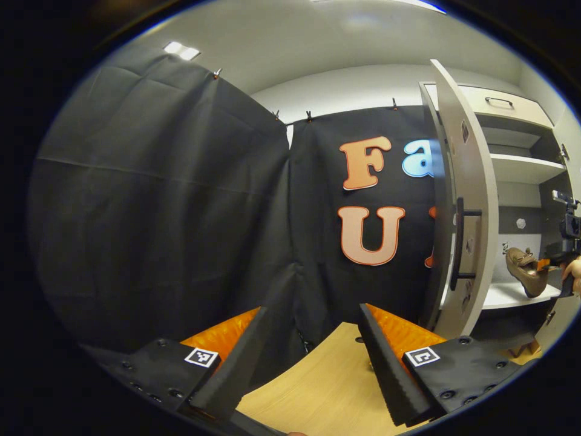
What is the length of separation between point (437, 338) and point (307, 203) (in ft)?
3.390

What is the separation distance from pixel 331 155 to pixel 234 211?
61.6cm

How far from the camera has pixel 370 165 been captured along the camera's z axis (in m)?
0.889

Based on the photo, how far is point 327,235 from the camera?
1.035m

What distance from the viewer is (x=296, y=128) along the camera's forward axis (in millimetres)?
1105

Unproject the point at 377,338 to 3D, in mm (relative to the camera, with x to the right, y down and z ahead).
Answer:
(47, 78, 81)

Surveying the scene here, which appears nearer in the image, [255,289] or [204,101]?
[204,101]

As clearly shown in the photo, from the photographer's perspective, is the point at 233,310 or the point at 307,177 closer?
the point at 233,310

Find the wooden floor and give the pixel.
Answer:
[320, 387]

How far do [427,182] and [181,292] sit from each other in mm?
1120

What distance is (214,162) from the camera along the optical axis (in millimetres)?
662

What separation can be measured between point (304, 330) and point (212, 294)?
29.13 inches

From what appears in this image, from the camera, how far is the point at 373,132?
0.883 meters

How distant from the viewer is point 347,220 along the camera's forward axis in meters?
0.948

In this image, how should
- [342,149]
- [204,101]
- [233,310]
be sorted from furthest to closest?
[342,149] → [233,310] → [204,101]

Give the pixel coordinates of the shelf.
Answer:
[508, 295]

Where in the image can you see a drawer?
(502, 104)

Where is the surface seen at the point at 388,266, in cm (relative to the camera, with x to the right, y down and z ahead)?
(46.7, 27.0, 82.2)

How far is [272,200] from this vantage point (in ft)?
3.359

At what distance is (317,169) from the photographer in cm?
108.7
